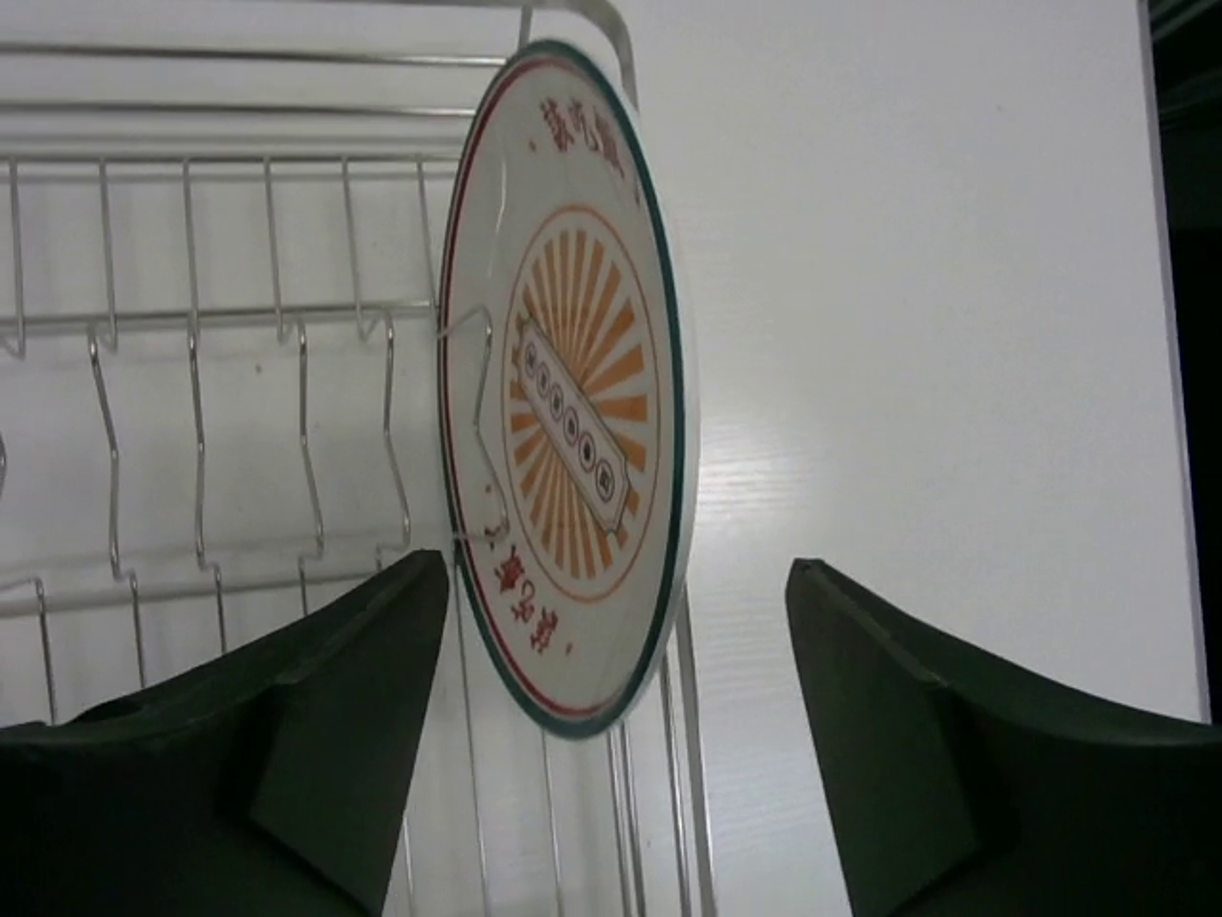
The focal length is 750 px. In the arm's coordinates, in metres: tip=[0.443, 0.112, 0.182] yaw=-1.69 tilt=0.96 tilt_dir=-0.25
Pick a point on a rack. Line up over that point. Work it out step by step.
Rack: at (226, 199)
Spot straight below the gripper: (536, 554)
Offset right in the picture ≈ -0.134 m
Offset up in the picture ≈ 0.152 m
Picture right, in the arm's axes = (cos(yaw), sin(yaw)) = (cos(-1.69), sin(-1.69)) = (-0.119, -0.993)
Picture up, in the arm's axes = (-sin(yaw), cos(yaw)) = (0.993, -0.119)
Move = offset right · picture right + offset up · picture up = -0.134 · (-0.119, -0.993) + 0.152 · (0.993, -0.119) = (0.167, 0.115) m
Goal = tip + move = (0.443, 0.112) + (0.167, 0.115) = (0.610, 0.227) m
Length of the move = √(0.167² + 0.115²) = 0.203 m
Lined up before the move (within 0.02 m)? 0.203 ≥ 0.02, so no
